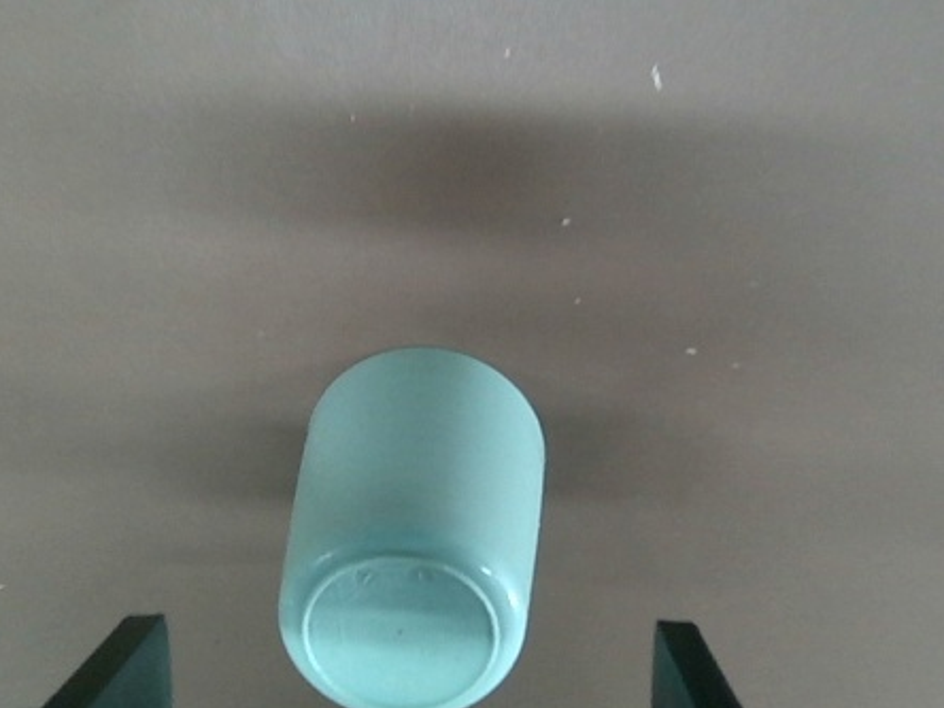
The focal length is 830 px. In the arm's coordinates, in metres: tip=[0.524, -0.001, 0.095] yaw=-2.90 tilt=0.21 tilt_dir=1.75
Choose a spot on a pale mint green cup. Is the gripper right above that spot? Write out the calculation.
Pale mint green cup: pixel (411, 562)
Going straight down, the gripper lands at: (425, 594)
Error right in the picture ≈ -0.003 m
Error up in the picture ≈ 0.009 m
Picture right, in the arm's axes = (cos(yaw), sin(yaw)) = (cos(-2.90), sin(-2.90)) = (-0.971, -0.239)
Picture up, in the arm's axes = (-sin(yaw), cos(yaw)) = (0.239, -0.971)
Move = error right · picture right + error up · picture up = -0.003 · (-0.971, -0.239) + 0.009 · (0.239, -0.971) = (0.005, -0.008) m
New position = tip + move = (0.524, -0.001) + (0.005, -0.008) = (0.529, -0.009) m
Distance to move = √(0.005² + (-0.008)²) = 0.009 m
Lined up (within 0.02 m)? 0.009 < 0.02, so yes
